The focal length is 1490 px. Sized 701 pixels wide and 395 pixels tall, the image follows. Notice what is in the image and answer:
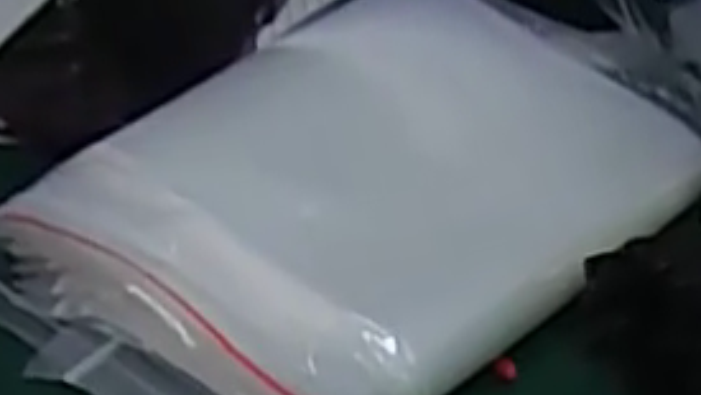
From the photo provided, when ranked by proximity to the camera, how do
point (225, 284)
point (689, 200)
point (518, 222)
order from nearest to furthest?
1. point (225, 284)
2. point (518, 222)
3. point (689, 200)

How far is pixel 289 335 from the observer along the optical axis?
37.4 centimetres

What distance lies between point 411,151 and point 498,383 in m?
0.076

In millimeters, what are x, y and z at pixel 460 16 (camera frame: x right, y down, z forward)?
(38, -62, 518)

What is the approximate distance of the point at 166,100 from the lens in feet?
1.514

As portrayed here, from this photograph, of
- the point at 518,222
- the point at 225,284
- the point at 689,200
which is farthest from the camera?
the point at 689,200

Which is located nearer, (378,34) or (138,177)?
(138,177)

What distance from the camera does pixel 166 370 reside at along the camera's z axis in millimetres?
388

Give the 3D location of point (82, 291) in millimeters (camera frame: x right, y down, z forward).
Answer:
(-73, 26, 405)

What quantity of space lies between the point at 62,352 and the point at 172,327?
37 mm

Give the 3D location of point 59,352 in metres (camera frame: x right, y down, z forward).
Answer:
(-0.078, 0.042, 0.403)

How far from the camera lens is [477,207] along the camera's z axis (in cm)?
42.5

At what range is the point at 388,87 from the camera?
1.556 ft

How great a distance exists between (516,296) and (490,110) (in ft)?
0.240

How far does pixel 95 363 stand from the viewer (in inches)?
15.67

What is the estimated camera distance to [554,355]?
1.372 feet

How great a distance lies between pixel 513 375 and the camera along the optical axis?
41.3 centimetres

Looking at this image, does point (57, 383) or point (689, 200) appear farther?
point (689, 200)

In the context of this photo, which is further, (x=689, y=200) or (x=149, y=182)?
(x=689, y=200)

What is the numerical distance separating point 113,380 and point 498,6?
8.67 inches

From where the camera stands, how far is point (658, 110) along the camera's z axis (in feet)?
1.647

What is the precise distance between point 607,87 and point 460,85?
0.066 meters
